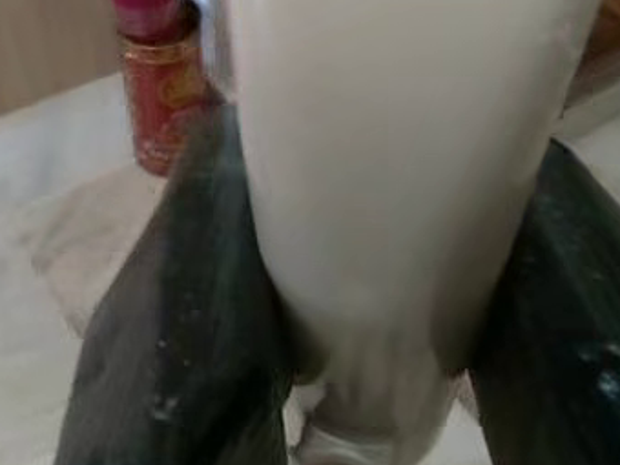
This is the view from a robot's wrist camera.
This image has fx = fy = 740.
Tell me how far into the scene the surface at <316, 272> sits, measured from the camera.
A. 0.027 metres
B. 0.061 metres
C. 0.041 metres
B
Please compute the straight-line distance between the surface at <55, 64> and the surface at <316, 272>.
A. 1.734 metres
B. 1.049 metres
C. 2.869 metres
B
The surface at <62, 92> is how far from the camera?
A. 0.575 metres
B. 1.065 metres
B
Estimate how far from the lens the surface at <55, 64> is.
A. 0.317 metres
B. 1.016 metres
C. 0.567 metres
B
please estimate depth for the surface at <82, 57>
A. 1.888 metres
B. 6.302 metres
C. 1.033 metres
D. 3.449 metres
C
